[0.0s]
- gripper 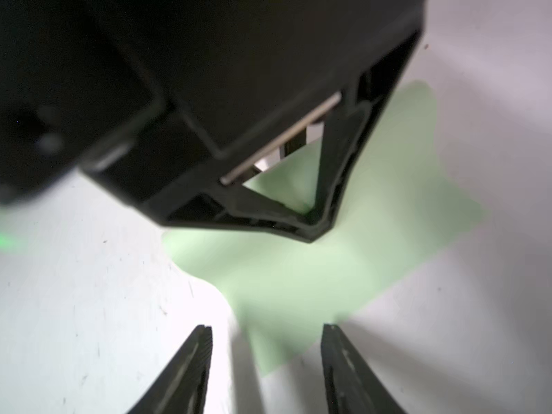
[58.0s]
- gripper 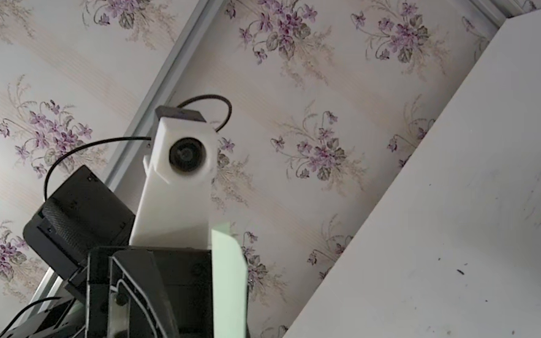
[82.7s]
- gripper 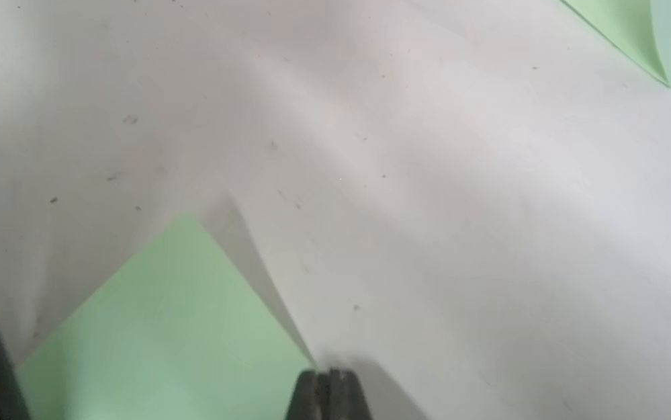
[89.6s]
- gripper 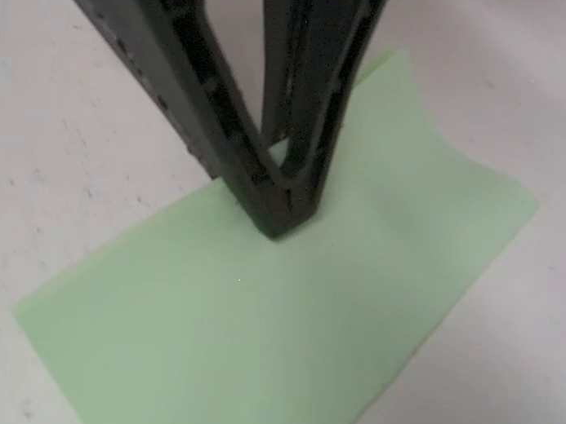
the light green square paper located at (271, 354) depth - 11.4 cm
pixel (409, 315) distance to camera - 12.3 cm
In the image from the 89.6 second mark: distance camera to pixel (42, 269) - 11.4 cm
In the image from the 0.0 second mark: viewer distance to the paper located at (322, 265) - 11.1 cm
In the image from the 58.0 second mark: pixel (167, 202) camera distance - 24.8 cm
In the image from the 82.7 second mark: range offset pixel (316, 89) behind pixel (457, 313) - 3.0 cm
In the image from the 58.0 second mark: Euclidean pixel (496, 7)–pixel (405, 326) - 49.9 cm
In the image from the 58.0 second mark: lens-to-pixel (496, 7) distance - 71.5 cm
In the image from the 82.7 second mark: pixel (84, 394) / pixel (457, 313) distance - 8.3 cm
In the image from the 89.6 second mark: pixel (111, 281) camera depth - 11.7 cm
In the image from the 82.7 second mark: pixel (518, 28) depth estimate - 16.6 cm
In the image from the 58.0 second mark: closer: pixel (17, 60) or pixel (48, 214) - pixel (48, 214)
